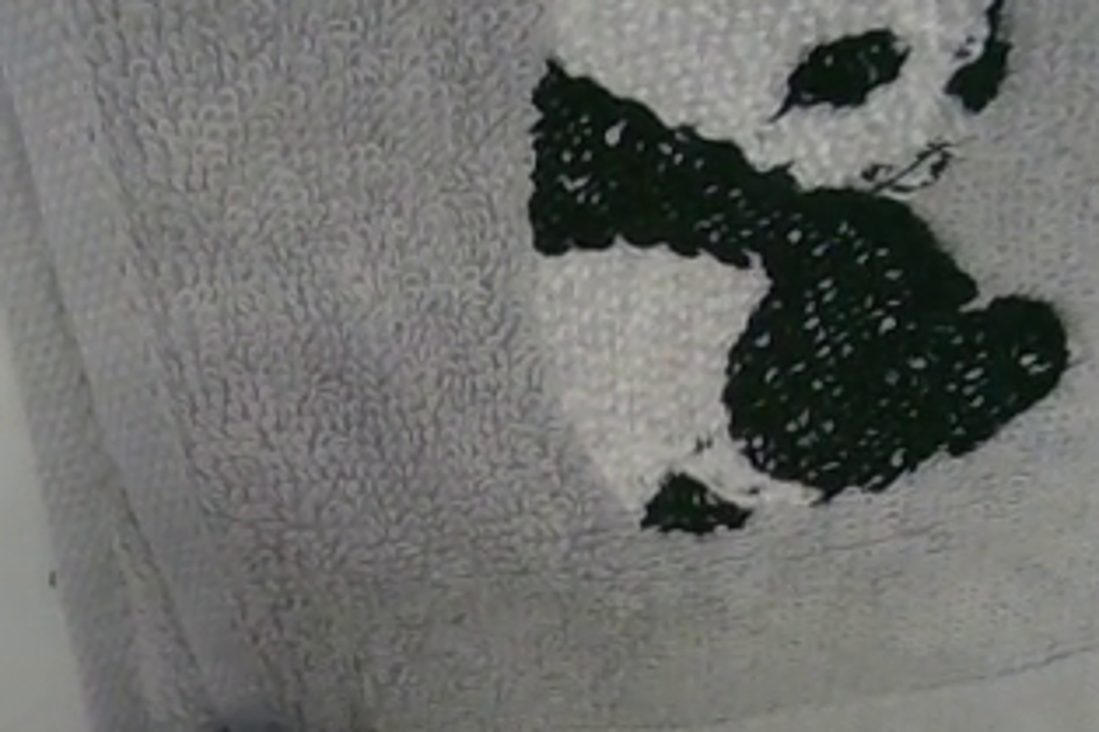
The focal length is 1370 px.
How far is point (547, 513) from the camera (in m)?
0.14
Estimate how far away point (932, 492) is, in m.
0.14
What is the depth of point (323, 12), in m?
0.12
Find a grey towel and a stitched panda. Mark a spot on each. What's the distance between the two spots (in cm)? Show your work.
Grey towel: at (726, 246), depth ≈ 13.1 cm
Stitched panda: at (778, 36), depth ≈ 12.2 cm
Offset across the image ≈ 1.7 cm
Depth offset = 13.1 - 12.2 = 0.9 cm
Straight-line distance = sqrt(offset across the image^2 + depth offset^2) = sqrt(1.7^2 + 0.9^2) = 1.9 cm
